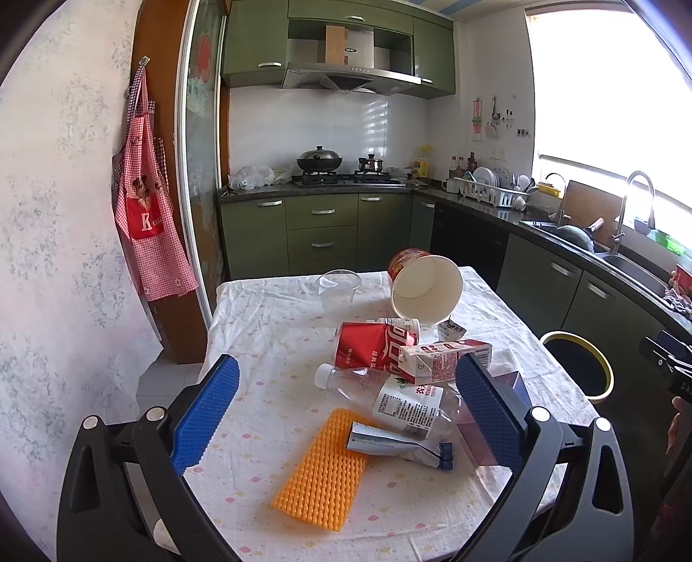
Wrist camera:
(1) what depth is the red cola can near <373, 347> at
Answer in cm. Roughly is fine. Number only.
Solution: 34
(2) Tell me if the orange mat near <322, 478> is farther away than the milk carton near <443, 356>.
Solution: No
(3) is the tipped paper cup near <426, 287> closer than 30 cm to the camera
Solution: No
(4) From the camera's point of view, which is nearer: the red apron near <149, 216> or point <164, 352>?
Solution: red apron near <149, 216>
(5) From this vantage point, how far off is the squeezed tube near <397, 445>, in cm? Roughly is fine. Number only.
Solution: 23
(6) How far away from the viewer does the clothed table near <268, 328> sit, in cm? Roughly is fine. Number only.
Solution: 45
